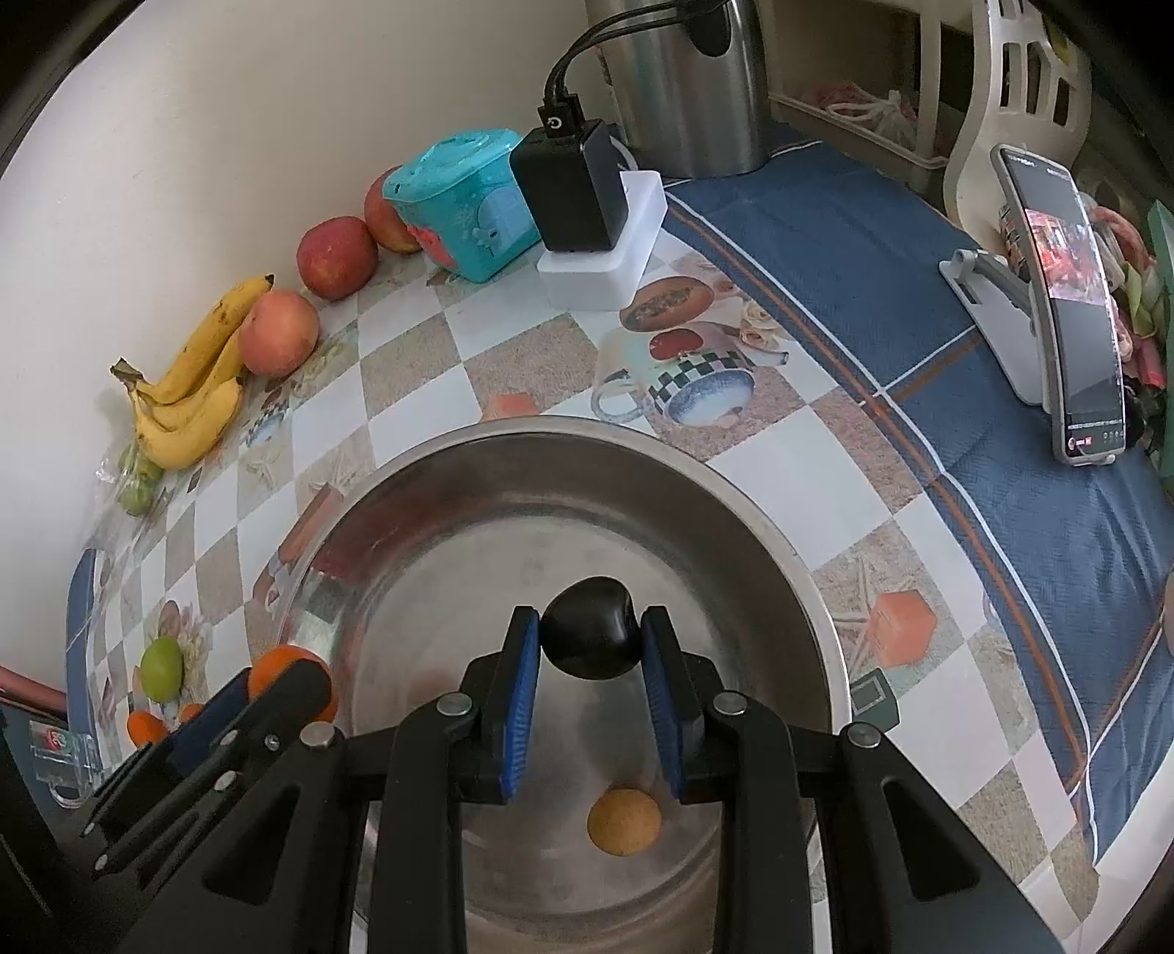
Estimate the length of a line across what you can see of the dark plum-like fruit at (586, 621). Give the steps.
Physical size ≈ 2.8 cm
Endpoints: (576, 582), (601, 680)
Size in the image = √((601 − 576)² + (680 − 582)²) = 101 px
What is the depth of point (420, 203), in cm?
20.7
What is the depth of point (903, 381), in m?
0.171
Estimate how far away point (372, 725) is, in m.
0.174
